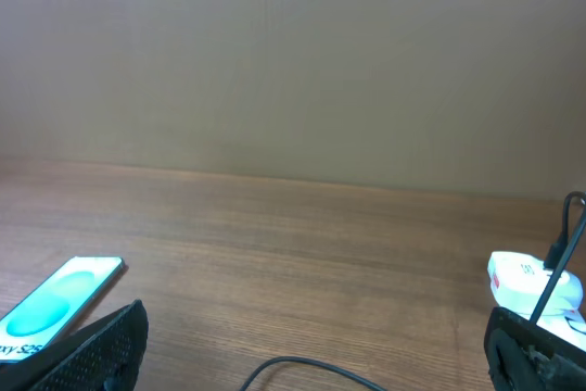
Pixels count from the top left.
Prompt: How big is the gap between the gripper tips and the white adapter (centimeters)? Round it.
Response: 29

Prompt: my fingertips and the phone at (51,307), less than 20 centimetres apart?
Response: No

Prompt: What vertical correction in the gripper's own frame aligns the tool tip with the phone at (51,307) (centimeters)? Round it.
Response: 17 down

